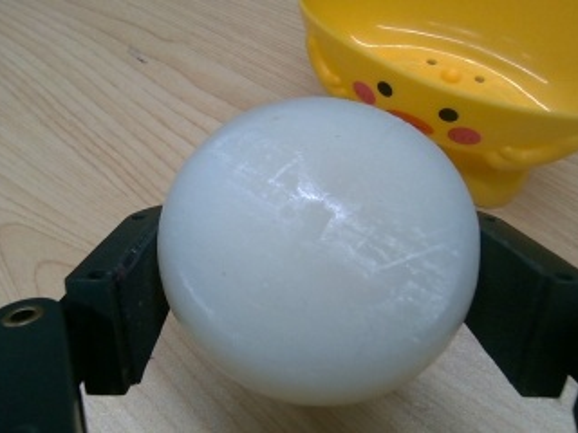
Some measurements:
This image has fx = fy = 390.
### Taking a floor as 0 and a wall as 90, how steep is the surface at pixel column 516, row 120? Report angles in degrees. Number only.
87

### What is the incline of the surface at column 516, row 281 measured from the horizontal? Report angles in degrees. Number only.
77

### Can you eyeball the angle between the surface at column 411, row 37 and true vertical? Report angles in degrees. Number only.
46

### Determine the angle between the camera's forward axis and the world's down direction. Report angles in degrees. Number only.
30

